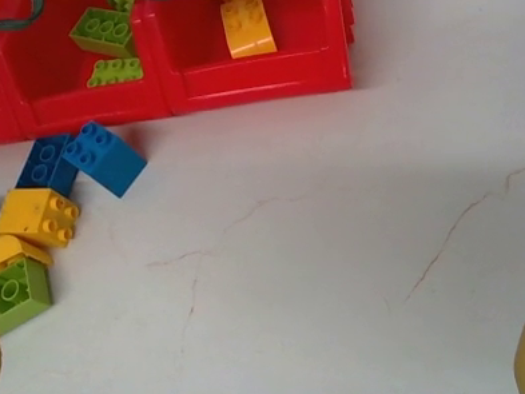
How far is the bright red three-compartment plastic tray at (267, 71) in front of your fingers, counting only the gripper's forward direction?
The bright red three-compartment plastic tray at (267, 71) is 9.6 in ahead.
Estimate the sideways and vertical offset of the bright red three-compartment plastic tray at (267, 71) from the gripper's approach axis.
Aligning the claw with the bright red three-compartment plastic tray at (267, 71) in the gripper's frame takes 0.3 in right and 1.1 in down.
